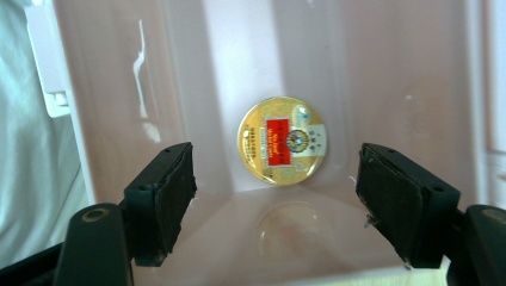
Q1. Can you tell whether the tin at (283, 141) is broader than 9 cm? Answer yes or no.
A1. No

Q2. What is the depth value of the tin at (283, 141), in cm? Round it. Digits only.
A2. 20

